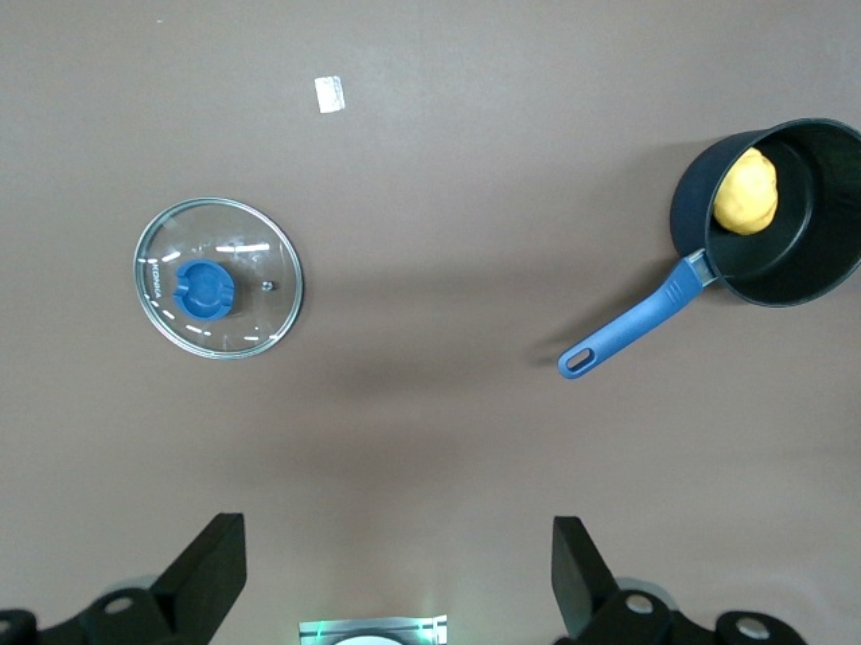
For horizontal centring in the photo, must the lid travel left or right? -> right
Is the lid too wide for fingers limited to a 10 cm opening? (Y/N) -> Y
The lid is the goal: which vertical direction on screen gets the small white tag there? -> down
